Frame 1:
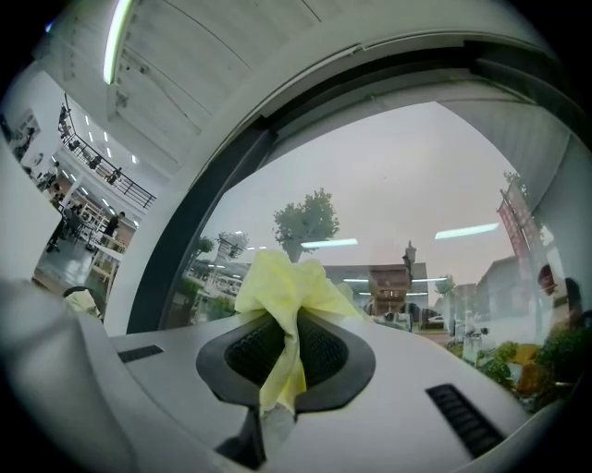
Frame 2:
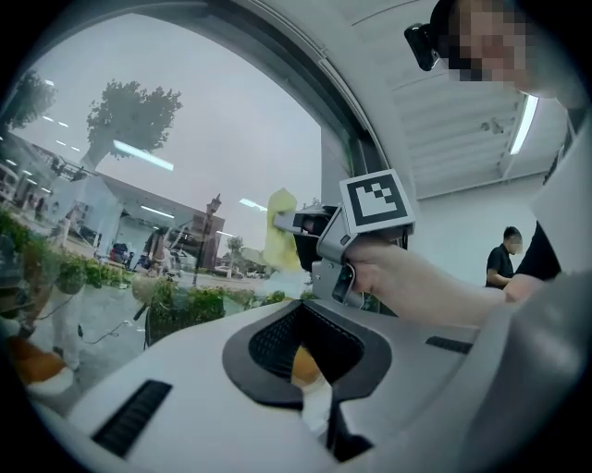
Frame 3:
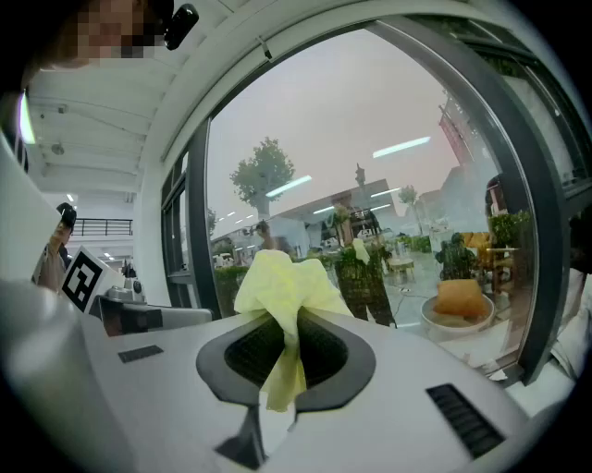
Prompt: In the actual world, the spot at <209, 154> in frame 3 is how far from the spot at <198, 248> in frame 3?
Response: 80.0 cm.

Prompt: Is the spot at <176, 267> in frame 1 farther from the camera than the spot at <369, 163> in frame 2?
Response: Nope.

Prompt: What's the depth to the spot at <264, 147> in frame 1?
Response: 90.7 cm.

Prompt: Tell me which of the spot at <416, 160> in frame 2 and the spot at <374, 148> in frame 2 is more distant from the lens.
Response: The spot at <416, 160> in frame 2.

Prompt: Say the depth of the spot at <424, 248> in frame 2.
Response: 136.6 cm.

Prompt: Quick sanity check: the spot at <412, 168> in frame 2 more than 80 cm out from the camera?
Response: Yep.

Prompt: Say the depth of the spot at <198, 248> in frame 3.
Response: 79.4 cm.

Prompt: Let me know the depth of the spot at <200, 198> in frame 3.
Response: 86.8 cm.

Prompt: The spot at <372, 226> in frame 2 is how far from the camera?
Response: 11.1 cm.

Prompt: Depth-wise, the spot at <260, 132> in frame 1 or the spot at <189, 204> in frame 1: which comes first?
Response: The spot at <189, 204> in frame 1.

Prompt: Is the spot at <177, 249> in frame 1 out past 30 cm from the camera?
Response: Yep.

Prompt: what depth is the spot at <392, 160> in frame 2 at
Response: 131.2 cm.

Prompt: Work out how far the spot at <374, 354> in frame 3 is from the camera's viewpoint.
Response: 5.9 cm.

